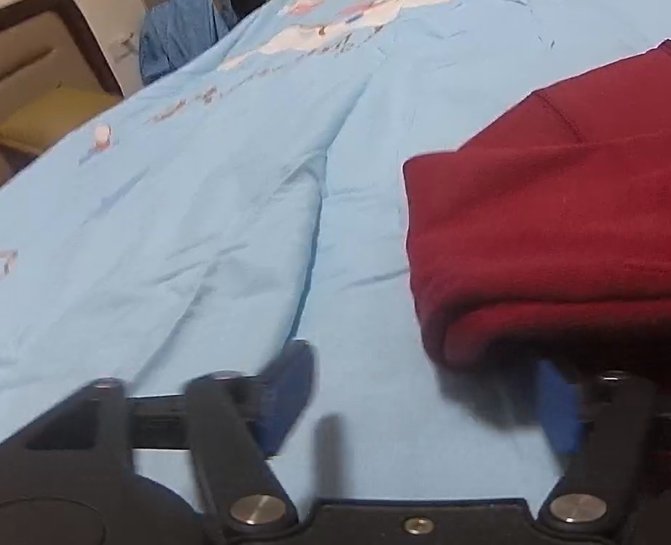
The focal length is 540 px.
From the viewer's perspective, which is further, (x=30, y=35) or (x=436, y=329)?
(x=30, y=35)

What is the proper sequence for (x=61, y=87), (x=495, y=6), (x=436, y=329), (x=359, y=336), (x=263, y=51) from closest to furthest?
(x=436, y=329)
(x=359, y=336)
(x=495, y=6)
(x=263, y=51)
(x=61, y=87)

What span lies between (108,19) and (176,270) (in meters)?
2.562

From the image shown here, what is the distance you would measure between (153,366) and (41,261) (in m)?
0.334

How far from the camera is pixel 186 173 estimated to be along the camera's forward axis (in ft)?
1.671

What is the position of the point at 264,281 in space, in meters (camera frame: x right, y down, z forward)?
(-0.034, 0.005, 0.264)

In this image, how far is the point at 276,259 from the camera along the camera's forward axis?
27.5 cm

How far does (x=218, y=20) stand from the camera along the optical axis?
7.744 ft

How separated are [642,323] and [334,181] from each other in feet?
0.801

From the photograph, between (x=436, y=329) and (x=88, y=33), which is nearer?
(x=436, y=329)

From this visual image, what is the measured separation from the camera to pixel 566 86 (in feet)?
0.943

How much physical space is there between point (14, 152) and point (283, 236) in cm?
162.4

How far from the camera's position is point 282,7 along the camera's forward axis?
1379mm

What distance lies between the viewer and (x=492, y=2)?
0.626 m

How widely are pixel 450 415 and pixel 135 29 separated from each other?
112.45 inches

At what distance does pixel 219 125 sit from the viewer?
62.3 centimetres

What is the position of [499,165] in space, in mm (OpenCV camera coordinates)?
(65, -43, 208)

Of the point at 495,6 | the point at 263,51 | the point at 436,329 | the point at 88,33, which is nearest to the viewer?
the point at 436,329

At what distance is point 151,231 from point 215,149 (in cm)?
15.5

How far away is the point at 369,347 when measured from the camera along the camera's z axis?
0.205 metres

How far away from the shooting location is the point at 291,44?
1014mm

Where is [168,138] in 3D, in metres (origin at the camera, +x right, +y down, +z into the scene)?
(-0.231, -0.175, 0.703)

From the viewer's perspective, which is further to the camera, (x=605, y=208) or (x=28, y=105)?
(x=28, y=105)
